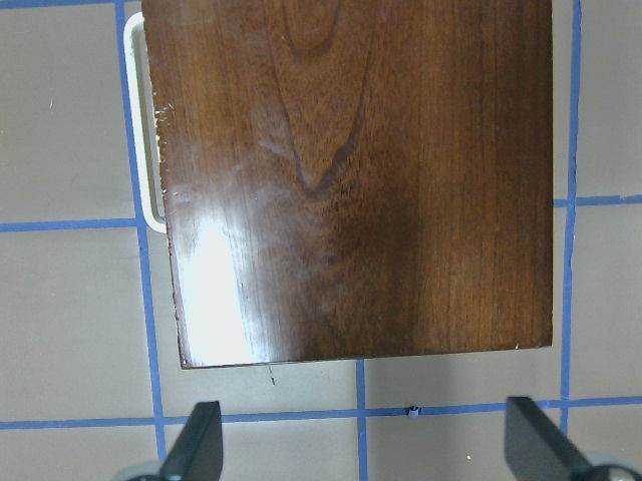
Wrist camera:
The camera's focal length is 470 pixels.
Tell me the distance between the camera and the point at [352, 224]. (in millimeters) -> The point at [352, 224] sits about 309 millimeters away.
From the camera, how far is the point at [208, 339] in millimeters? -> Around 321 millimeters.
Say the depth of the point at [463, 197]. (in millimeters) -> It's about 307 millimeters away.
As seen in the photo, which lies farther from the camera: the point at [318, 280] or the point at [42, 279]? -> It's the point at [42, 279].
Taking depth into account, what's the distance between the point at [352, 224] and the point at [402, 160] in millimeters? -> Best guess: 53 millimeters.
